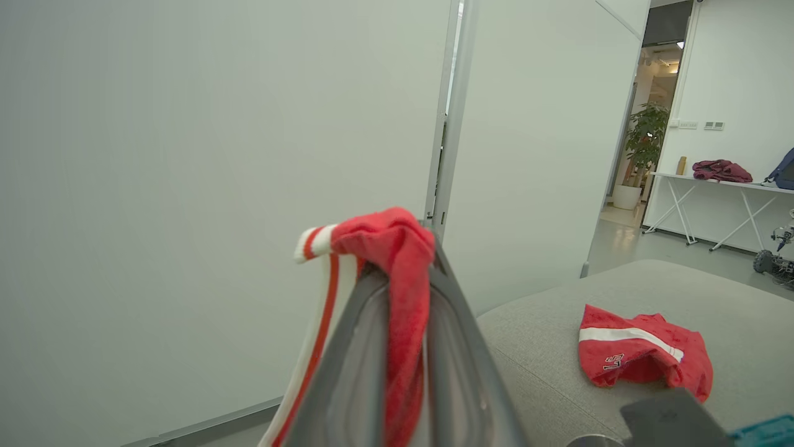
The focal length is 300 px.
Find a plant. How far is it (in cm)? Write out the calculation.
Position in the image: (649, 120)
Edge pixels: (632, 186), (653, 102)
Size in the image = √((653 − 632)² + (186 − 102)²) = 87 px
Real size ≈ 113.9 cm
Distance = focal length × real size ÷ size in the image = 300 × 113.9 ÷ 87 = 392.8 cm
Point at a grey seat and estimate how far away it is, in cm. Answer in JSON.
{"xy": [732, 321], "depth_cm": 65.8}
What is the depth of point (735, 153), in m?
2.946
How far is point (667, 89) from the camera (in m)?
3.937
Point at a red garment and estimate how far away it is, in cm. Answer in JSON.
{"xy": [641, 349], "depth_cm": 40.7}
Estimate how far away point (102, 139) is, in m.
0.408
